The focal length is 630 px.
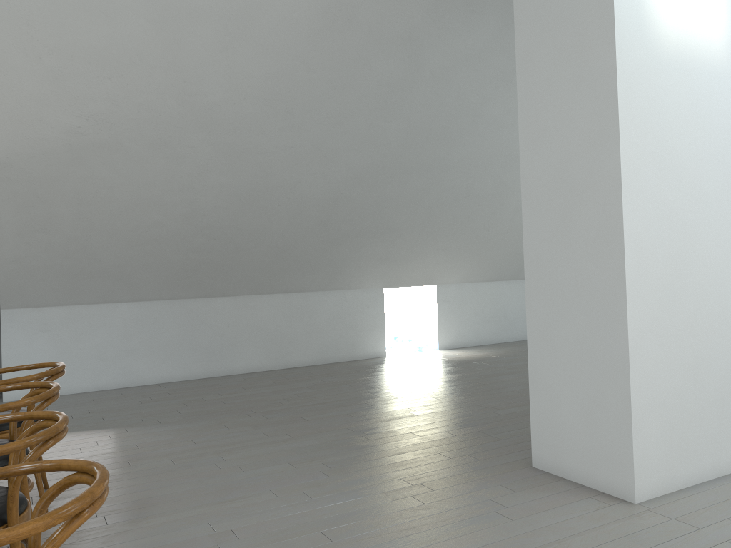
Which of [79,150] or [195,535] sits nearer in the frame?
[195,535]

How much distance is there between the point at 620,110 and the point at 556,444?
1.82 meters

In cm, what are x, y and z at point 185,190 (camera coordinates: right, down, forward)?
(-163, -59, 573)

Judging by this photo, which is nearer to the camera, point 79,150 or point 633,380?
point 633,380

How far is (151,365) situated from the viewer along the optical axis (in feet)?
22.6

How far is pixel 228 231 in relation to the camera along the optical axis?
6390 millimetres

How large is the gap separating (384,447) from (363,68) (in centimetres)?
303

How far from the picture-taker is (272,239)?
673 cm

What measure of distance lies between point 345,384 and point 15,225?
133 inches

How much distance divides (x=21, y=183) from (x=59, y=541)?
14.6 ft

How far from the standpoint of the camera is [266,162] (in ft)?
19.0

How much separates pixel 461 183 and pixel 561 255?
3658mm

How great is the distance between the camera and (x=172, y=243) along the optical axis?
6261 millimetres

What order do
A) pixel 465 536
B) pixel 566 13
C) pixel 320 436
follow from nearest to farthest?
pixel 465 536 < pixel 566 13 < pixel 320 436

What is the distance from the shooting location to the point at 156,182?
18.2ft

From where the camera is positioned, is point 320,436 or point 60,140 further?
point 60,140

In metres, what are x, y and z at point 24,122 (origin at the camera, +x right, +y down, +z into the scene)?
(-2.50, -0.97, 4.64)

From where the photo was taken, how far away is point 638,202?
3165 mm

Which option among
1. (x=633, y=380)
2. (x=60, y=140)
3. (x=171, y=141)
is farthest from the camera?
(x=171, y=141)

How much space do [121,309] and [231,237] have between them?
148 cm

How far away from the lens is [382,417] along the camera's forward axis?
5.03 meters

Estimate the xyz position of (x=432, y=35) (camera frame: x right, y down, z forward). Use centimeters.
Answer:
(56, -181, 522)

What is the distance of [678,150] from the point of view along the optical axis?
3.33 metres
